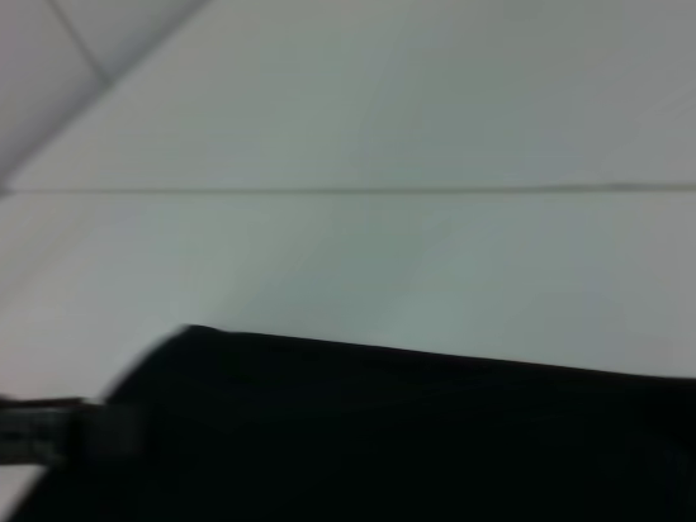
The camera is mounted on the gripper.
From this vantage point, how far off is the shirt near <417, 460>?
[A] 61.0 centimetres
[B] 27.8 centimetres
[B]
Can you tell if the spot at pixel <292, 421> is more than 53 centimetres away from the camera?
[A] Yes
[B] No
[B]
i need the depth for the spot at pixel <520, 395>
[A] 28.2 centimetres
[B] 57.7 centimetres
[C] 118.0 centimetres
[A]
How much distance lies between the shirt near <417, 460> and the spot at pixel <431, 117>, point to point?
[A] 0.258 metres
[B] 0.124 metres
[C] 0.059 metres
[A]
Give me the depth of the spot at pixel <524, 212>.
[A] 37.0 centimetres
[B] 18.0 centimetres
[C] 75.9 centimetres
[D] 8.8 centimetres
[A]
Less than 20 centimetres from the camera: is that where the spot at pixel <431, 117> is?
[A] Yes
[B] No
[B]
